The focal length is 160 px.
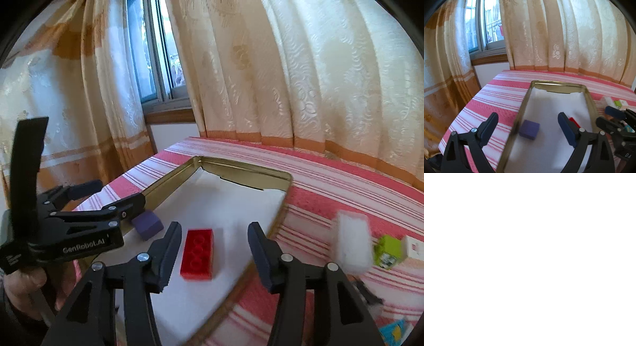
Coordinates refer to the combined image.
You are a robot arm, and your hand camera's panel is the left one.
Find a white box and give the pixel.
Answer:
(351,242)

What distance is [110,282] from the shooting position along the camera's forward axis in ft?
0.203

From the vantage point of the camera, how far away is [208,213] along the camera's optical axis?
0.824 ft

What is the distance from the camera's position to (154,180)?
37.6cm

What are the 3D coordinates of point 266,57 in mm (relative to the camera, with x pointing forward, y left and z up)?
(283, -123, 296)

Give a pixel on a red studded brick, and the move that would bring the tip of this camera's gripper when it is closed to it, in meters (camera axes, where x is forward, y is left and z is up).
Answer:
(198, 250), offset (0.045, 0.019, -0.039)

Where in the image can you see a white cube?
[415,248]

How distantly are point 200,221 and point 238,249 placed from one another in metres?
0.076

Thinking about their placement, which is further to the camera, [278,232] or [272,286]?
[278,232]

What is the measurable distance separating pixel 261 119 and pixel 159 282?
1.428ft

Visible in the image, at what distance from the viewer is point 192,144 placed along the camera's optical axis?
53.2cm

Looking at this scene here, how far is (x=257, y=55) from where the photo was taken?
0.290 m

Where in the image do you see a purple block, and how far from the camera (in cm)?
(148, 226), 21.8 cm

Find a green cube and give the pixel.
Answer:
(388, 251)

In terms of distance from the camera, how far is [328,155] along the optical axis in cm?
34.7

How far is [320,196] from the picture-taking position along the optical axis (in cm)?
24.4

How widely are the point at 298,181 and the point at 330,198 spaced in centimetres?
7.5

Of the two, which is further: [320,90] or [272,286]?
[320,90]

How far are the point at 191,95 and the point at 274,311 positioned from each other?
0.583 m

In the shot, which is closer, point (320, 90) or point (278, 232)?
point (278, 232)

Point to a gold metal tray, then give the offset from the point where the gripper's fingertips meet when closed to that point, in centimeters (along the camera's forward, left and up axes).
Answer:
(276, 176), offset (11.0, -9.4, 4.8)

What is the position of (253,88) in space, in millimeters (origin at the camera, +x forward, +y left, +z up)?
(370, -105, 250)

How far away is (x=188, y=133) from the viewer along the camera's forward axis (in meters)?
0.701
